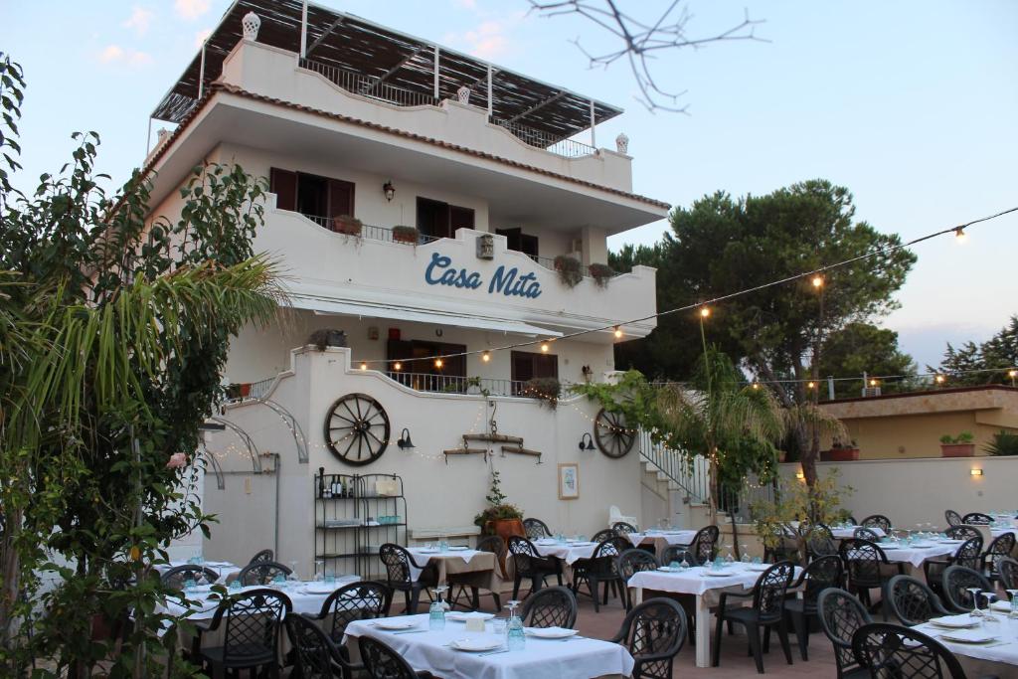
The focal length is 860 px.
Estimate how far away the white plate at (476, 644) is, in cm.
553.5
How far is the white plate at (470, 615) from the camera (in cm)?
657.0
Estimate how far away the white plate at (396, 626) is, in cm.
634.0
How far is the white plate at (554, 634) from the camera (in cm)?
584.8
